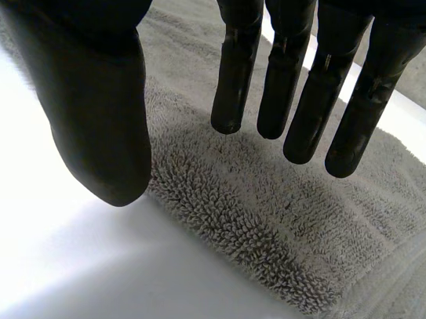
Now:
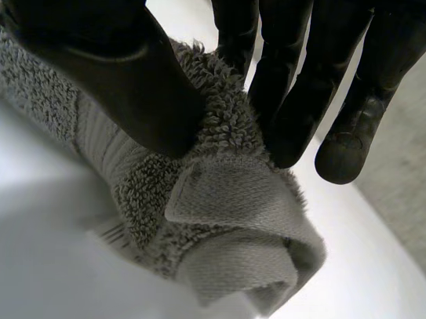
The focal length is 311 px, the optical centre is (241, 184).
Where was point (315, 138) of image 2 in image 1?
out of view
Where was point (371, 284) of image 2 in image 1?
out of view
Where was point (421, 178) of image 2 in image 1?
out of view
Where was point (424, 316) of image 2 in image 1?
out of view
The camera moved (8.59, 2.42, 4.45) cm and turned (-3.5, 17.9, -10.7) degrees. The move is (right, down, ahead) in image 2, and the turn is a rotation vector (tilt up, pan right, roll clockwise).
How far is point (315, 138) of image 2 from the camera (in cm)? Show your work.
Same point in image 1: out of view, so can't triangulate
Depth ≈ 66.3 cm
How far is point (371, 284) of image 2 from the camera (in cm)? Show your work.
Same point in image 1: out of view, so can't triangulate
Depth ≈ 36.5 cm
